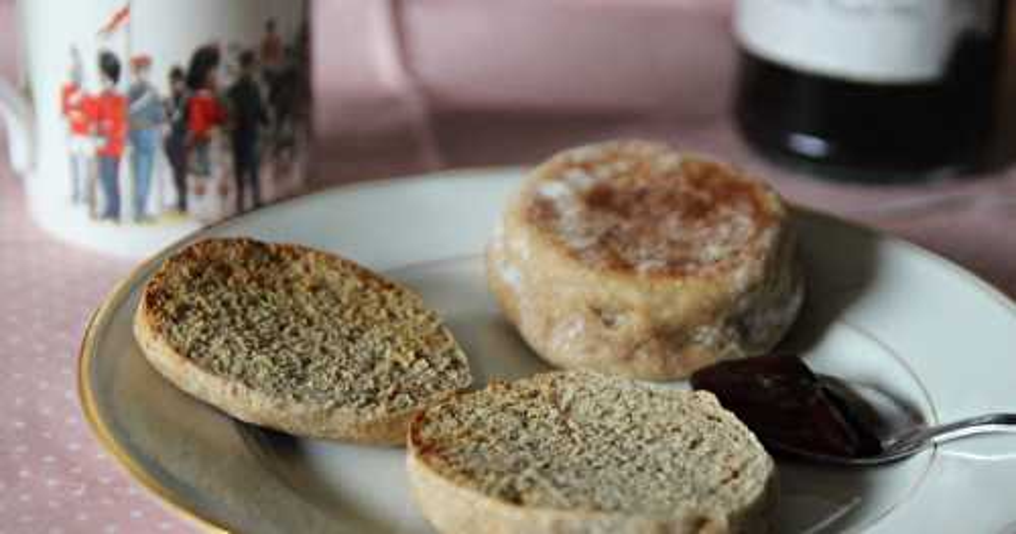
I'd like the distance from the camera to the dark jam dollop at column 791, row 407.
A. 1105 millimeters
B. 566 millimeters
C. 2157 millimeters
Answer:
B
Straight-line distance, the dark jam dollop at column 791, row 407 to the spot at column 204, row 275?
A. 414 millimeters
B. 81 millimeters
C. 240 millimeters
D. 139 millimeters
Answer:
D
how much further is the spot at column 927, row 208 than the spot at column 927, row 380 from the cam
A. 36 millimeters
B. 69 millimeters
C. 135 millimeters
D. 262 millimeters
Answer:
C
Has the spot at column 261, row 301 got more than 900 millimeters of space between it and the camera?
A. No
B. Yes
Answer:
A
